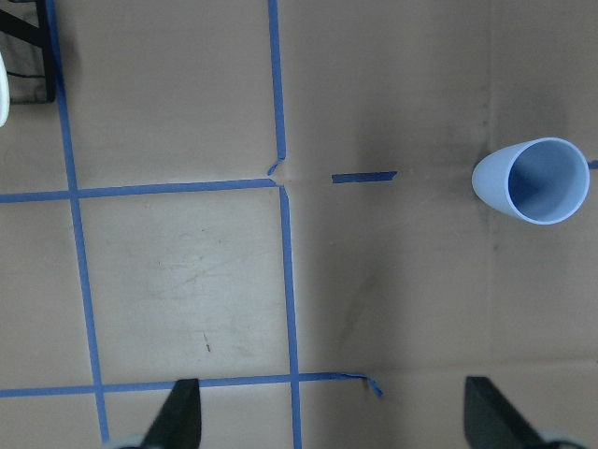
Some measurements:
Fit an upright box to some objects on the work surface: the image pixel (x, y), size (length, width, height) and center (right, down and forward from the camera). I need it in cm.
- light blue cup: [544, 181], [7.8, 7.8, 10.6], [22.7, -4.6, 44.2] cm

